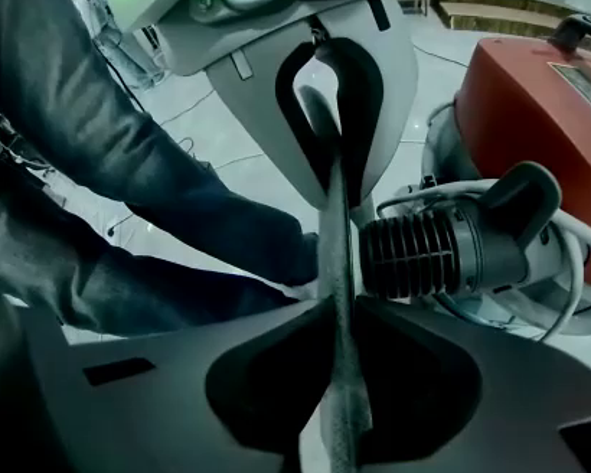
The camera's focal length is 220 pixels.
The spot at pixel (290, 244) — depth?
~44.3 cm
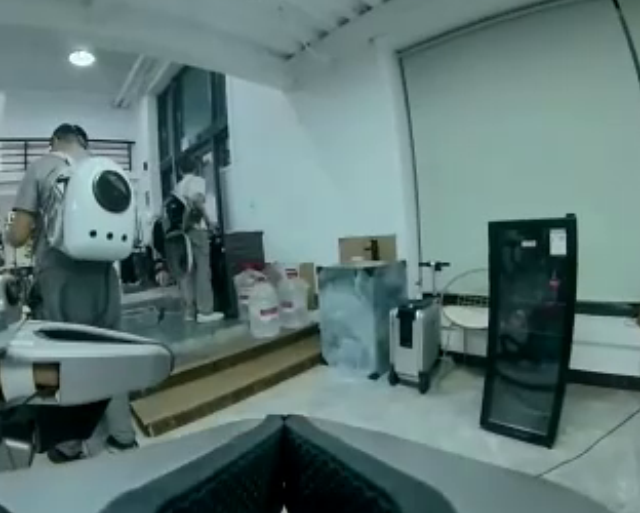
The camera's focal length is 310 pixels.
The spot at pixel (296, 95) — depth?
~315.0 cm
